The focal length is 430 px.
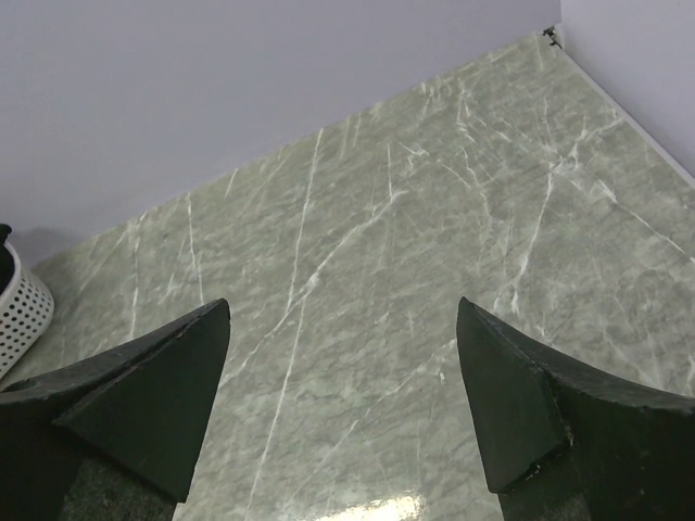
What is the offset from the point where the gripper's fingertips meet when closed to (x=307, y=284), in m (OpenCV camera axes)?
(-0.049, 0.011, 0.332)

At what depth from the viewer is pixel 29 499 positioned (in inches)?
2.50

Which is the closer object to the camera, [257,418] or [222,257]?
[257,418]

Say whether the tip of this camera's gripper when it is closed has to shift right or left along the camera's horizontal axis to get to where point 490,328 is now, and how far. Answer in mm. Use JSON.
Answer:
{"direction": "right", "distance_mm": 41}

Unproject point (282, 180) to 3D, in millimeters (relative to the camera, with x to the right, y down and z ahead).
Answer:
(-105, -111, 609)

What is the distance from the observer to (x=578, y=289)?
36.1 cm

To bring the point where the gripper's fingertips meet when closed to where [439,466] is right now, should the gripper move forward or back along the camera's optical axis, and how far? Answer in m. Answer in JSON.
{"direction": "forward", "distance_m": 0.178}

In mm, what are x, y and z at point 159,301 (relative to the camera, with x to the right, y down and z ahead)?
(-263, 57, 568)

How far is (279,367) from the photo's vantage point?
0.435 metres

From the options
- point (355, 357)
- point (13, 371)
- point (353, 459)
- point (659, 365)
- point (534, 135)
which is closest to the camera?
point (659, 365)

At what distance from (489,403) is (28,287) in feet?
2.318

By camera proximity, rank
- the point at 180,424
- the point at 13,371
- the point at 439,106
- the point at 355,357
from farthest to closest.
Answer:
the point at 13,371 > the point at 439,106 > the point at 355,357 > the point at 180,424

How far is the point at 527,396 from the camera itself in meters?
0.086

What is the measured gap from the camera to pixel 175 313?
1.778ft

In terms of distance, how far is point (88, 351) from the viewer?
56.8 cm

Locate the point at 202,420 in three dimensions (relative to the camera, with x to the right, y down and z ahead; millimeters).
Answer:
(-45, 47, 123)

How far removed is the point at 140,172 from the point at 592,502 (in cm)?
72.2

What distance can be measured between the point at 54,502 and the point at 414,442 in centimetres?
31.2

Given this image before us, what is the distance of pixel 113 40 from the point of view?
1.688 feet

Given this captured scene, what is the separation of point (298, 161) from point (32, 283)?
42.8 centimetres

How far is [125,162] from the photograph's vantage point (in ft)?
2.108

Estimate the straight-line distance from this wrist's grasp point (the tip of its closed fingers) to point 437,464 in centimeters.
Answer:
23.8

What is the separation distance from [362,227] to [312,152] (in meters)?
0.183

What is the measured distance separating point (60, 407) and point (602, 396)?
8.5 centimetres

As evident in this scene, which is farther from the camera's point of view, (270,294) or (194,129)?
(194,129)

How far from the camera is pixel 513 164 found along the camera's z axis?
463 mm

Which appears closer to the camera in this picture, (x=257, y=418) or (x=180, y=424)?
(x=180, y=424)
